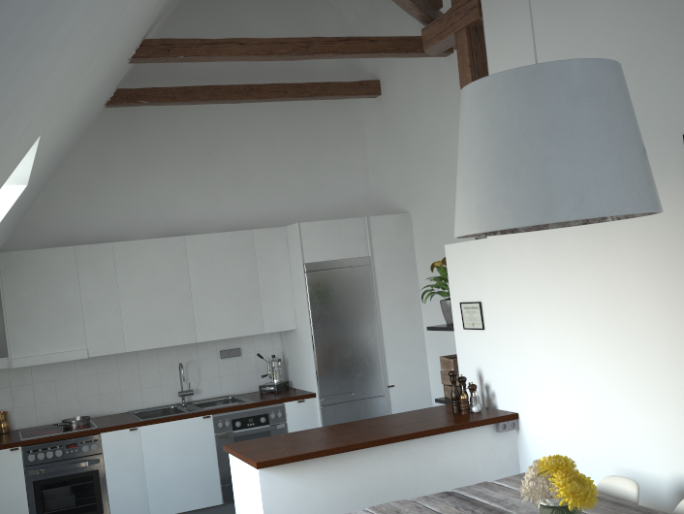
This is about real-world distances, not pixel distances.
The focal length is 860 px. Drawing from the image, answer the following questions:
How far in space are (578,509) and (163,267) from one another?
4847 mm

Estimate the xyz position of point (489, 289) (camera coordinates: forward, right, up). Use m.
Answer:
(5.42, 0.92, -0.20)

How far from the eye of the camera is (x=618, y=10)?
417 centimetres

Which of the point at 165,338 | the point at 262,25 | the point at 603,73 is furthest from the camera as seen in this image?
the point at 262,25

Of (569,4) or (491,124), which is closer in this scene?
(491,124)

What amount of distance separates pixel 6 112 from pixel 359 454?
3235 millimetres

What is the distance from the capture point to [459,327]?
229 inches

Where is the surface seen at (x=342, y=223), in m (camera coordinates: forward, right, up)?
(7.42, 0.00, 0.29)

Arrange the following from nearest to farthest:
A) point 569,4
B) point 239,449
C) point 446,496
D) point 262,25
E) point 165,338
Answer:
point 446,496, point 569,4, point 239,449, point 165,338, point 262,25

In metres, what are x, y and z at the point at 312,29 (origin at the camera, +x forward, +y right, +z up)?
(8.26, -0.28, 2.16)

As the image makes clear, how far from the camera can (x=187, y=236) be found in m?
7.19

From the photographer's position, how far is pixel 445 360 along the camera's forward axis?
6.16m

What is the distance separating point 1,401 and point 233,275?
219cm

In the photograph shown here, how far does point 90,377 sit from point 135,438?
2.96ft

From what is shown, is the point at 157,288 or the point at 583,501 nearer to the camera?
the point at 583,501

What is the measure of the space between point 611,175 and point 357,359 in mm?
4836

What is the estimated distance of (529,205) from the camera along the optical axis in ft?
8.91

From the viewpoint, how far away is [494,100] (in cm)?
283

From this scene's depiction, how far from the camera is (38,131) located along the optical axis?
331 cm

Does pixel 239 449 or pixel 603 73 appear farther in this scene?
pixel 239 449

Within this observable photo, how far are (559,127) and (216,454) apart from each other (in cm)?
490

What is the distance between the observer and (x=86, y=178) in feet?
24.1

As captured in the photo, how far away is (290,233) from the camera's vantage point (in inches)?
293
